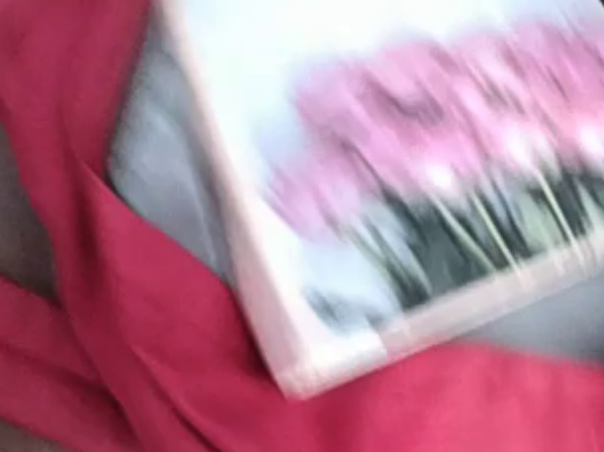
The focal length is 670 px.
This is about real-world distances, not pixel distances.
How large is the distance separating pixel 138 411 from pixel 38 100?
0.087m

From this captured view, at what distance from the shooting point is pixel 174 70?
0.618 ft

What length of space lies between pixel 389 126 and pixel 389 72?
0.73 inches

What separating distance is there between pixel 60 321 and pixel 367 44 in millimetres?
131

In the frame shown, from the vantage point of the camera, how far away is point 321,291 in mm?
173

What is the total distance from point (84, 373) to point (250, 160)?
0.090 m

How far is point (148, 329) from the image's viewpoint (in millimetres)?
169

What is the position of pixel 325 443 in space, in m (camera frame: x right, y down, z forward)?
(0.005, 0.061, 0.182)

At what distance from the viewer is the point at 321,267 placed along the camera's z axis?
17.5cm

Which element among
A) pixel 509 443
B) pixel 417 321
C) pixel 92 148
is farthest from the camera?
pixel 509 443

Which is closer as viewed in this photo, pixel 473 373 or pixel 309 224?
pixel 309 224

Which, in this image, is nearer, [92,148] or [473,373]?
[92,148]

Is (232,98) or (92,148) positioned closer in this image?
(92,148)

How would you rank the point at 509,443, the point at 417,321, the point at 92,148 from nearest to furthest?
the point at 92,148, the point at 417,321, the point at 509,443

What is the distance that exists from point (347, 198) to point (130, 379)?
77mm

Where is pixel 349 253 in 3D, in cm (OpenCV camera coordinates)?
(1.3, 0.7, 17.7)

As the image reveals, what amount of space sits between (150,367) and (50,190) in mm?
54

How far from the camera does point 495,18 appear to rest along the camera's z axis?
0.700 ft

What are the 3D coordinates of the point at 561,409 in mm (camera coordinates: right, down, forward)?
(80, 58, 194)

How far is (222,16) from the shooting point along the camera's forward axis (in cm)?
19.5

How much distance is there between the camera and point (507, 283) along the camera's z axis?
182 millimetres

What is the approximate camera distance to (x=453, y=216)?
186mm

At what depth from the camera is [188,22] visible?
192mm
